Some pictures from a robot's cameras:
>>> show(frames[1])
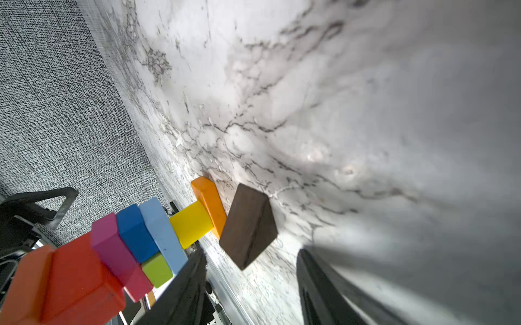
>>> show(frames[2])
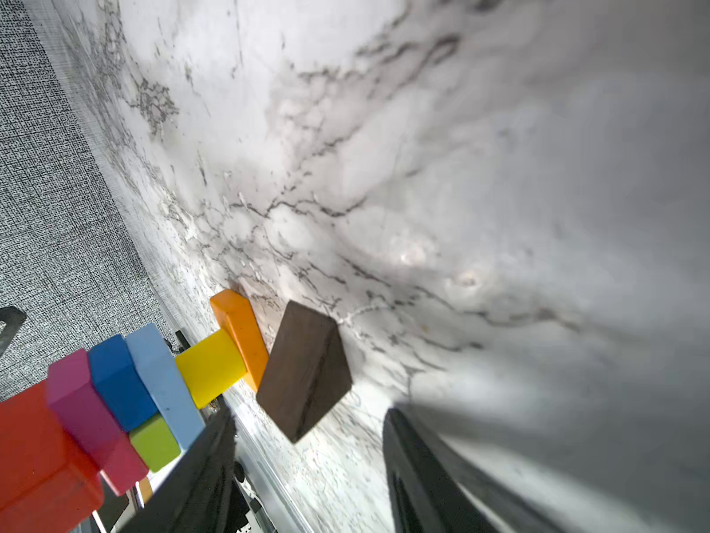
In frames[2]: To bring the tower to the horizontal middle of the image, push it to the right.
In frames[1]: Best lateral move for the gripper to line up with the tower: left.
